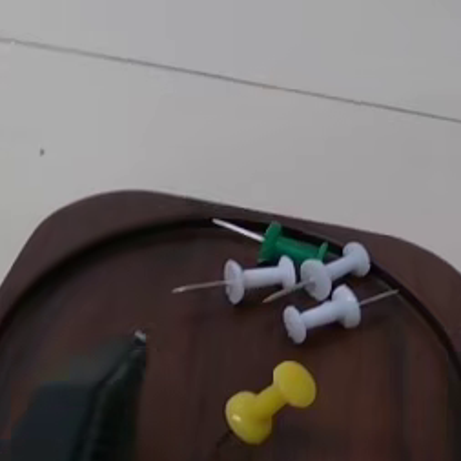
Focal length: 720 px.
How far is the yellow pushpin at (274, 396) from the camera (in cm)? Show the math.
Actual size ≈ 1.9 cm
Endpoints: (231, 432), (306, 371)
Apparent size = √((306 − 231)² + (432 − 371)²) = 97 px
Distance from the camera = focal length × actual size / apparent size = 720 × 1.9 / 97 = 14.1 cm
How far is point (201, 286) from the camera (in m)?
0.170
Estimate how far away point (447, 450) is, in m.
0.146
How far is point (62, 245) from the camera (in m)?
0.170
